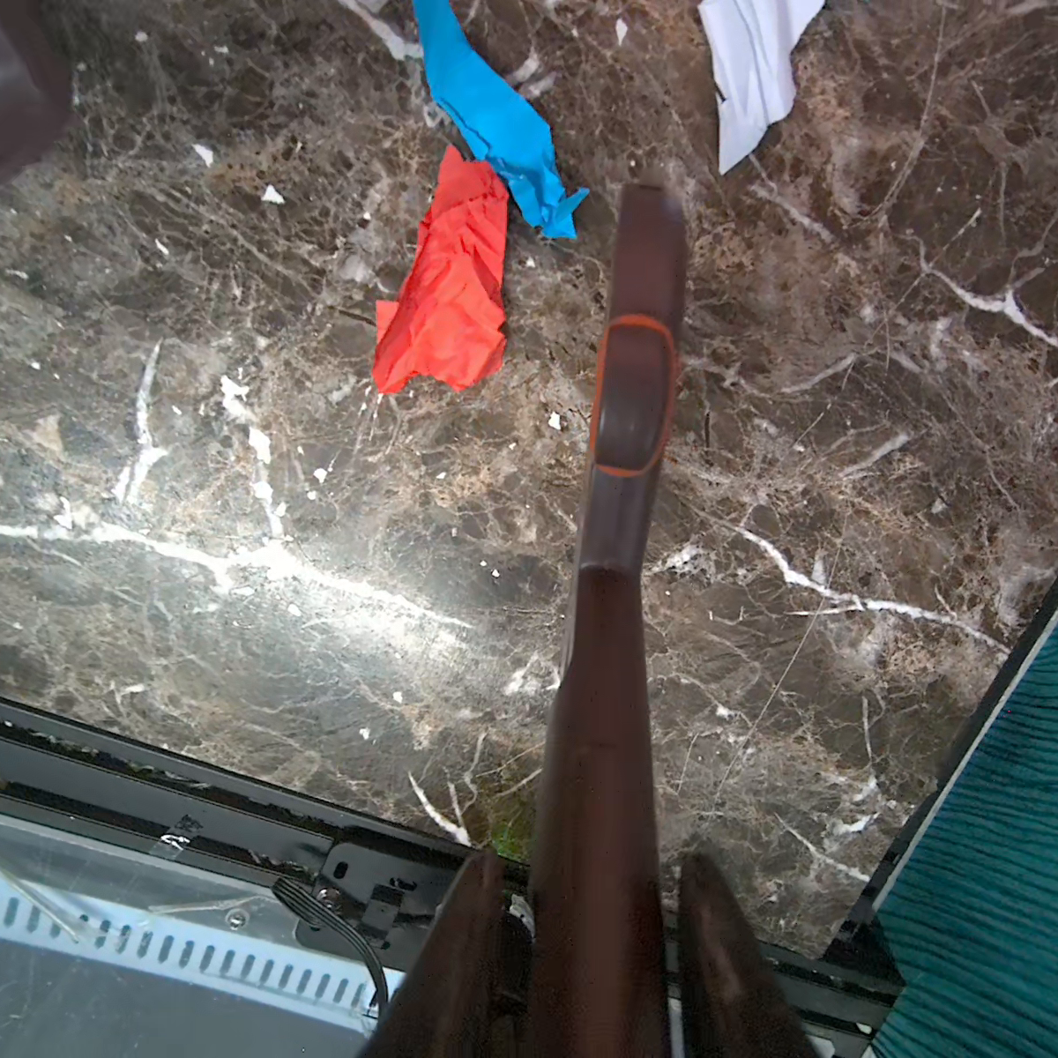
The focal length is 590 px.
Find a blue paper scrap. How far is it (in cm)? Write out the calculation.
Pixel: (504, 130)
Opposite edges: (467, 140), (521, 97)
Size in pixels = √((521 − 467)² + (140 − 97)²) = 69 px
True size ≈ 2.8 cm
Distance = focal length × true size ÷ size in pixels = 590 × 2.8 ÷ 69 = 23.9 cm
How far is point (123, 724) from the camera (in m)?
0.30
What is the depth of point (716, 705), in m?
0.35
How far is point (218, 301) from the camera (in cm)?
26.0
